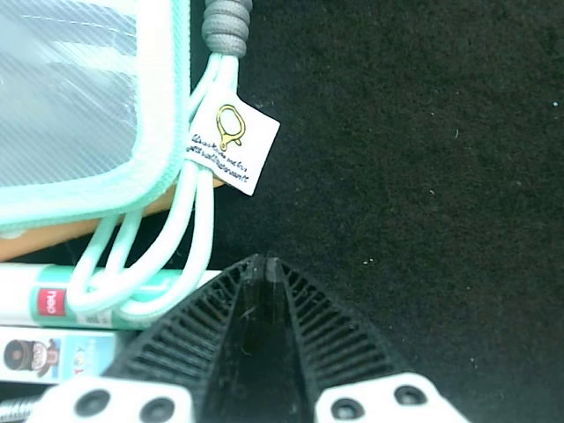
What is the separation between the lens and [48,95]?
14.5 centimetres

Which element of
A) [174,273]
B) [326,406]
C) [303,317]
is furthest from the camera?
[174,273]

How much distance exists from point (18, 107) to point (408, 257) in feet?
0.535

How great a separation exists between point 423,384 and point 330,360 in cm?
2.1

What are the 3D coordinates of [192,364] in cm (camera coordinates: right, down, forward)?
(-2.2, 3.4, 8.8)

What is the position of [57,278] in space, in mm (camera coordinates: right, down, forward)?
(-81, 23, 138)

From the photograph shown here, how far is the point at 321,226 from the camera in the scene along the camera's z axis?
17.1 cm

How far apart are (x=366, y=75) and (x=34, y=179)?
0.136m

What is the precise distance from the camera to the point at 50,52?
14.5 centimetres

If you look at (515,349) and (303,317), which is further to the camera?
(515,349)

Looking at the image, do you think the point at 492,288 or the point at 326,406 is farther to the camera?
the point at 492,288

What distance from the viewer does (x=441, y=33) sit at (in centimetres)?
17.3

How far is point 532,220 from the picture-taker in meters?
0.174

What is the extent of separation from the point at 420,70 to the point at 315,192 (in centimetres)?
7.0

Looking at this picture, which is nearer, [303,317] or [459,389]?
[303,317]

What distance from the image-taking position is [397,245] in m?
0.172

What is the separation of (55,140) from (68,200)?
0.083 feet

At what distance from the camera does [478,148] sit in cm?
17.3

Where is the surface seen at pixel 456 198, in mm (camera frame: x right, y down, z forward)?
(71, -6, 173)

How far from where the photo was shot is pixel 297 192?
171 millimetres

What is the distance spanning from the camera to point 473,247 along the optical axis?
0.568ft

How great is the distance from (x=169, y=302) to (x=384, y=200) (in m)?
0.096

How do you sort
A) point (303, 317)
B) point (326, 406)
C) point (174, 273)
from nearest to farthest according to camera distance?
point (326, 406)
point (303, 317)
point (174, 273)
